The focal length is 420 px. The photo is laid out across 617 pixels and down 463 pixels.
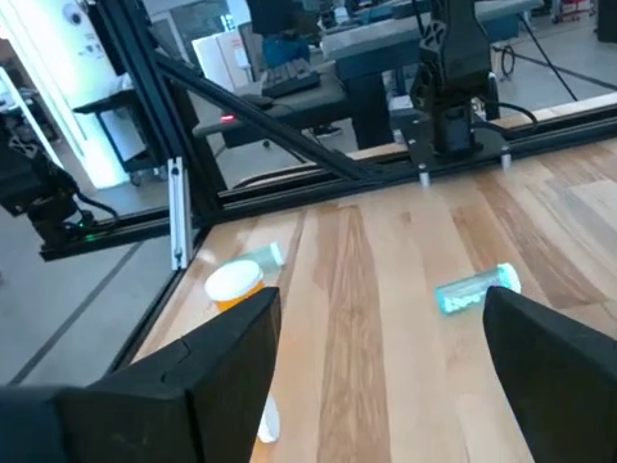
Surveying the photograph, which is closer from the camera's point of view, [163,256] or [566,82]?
[163,256]

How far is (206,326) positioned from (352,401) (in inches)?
8.95

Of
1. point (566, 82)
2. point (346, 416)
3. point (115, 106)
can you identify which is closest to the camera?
point (346, 416)

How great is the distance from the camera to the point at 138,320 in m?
0.450

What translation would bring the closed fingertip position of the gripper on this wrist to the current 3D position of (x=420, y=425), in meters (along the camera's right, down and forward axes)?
(0.049, 0.100, 0.142)

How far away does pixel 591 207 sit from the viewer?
15.24 inches

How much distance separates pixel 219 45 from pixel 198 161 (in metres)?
4.818

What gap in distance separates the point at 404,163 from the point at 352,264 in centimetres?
21.4

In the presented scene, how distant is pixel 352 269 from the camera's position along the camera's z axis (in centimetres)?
42.1

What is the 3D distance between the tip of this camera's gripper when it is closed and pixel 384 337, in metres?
0.230

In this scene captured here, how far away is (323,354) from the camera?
1.077 feet

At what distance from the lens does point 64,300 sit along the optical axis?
95.67 inches

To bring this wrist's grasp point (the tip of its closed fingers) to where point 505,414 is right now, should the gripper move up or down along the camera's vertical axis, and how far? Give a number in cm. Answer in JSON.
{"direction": "down", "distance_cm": 9.1}

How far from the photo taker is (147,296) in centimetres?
49.2

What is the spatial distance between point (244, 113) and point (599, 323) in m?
0.447

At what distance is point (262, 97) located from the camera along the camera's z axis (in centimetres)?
94.7

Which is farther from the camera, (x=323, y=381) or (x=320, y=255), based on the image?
(x=320, y=255)

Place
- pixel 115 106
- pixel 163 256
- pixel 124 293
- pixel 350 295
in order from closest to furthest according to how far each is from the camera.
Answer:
pixel 350 295 → pixel 163 256 → pixel 124 293 → pixel 115 106

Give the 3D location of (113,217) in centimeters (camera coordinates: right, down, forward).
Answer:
(-30.8, -2.2, 69.2)

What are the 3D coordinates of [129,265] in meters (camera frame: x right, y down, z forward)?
(-1.071, 0.205, 2.603)

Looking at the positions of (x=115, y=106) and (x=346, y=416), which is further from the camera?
(x=115, y=106)

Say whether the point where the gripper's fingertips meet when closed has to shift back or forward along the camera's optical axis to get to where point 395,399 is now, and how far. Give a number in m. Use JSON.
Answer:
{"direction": "forward", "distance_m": 0.164}

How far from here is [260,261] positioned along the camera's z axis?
46.0 centimetres

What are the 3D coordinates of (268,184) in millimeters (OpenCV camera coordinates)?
(-60, -72, 646)

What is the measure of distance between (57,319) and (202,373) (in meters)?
2.578

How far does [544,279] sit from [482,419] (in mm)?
143

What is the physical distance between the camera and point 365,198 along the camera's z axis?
0.555 metres
